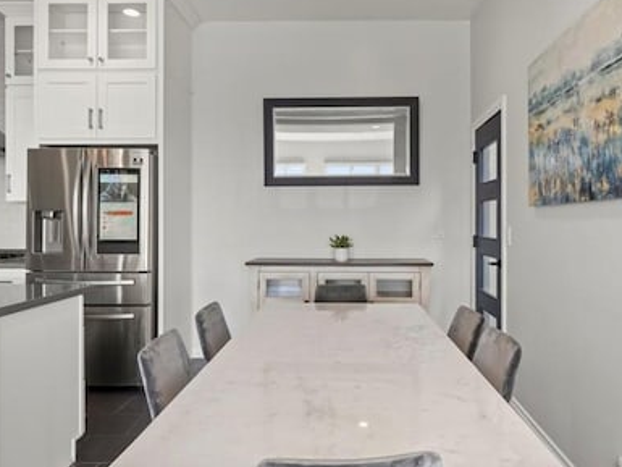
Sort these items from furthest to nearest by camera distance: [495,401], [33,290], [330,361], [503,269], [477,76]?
[477,76] > [503,269] > [33,290] > [330,361] > [495,401]

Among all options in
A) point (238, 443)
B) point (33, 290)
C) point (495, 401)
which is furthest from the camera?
point (33, 290)

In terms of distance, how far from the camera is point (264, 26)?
457 cm

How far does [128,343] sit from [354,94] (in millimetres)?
2685

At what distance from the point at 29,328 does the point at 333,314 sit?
4.35ft

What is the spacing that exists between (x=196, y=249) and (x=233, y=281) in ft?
1.40

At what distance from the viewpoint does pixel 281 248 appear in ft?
15.1

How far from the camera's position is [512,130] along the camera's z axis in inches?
124

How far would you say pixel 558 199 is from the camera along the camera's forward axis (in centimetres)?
238

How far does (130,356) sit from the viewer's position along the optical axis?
3858 millimetres

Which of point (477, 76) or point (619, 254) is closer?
point (619, 254)

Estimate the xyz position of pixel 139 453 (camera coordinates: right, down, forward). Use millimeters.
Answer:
(-339, 437, 1085)

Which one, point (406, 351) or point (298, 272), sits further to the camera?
point (298, 272)

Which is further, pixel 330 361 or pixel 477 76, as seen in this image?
pixel 477 76

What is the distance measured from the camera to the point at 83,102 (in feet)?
12.8

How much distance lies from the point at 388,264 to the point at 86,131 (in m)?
2.47

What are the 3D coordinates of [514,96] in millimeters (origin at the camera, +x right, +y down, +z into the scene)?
(1252, -844, 3136)

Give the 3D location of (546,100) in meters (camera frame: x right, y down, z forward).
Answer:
(1.16, -0.65, 2.49)

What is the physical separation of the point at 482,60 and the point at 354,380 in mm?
3272

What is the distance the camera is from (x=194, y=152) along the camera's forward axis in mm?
4625

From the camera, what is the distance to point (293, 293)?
13.9 feet

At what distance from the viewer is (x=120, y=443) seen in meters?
2.96

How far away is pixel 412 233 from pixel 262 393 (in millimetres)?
3272
